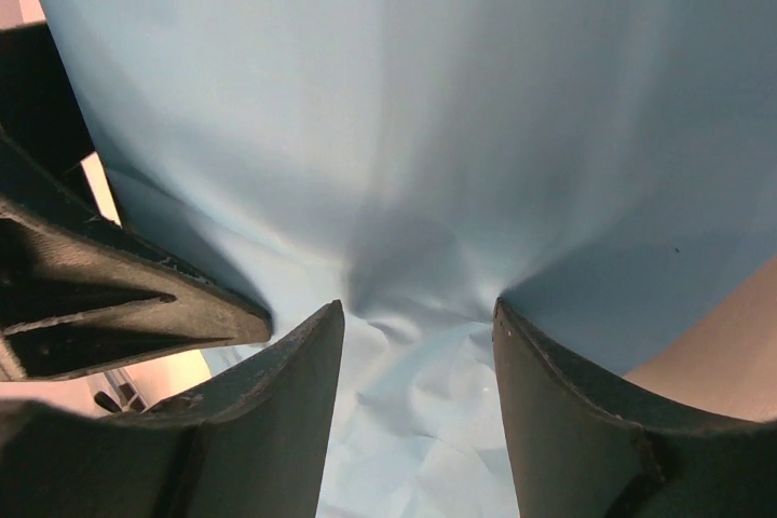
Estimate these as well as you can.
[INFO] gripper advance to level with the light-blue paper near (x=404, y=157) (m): 0.030
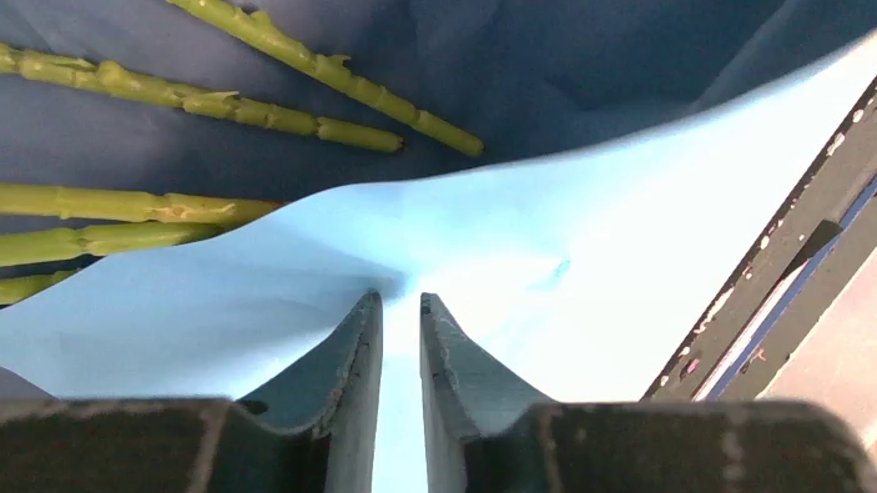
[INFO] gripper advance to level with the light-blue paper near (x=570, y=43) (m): 0.057
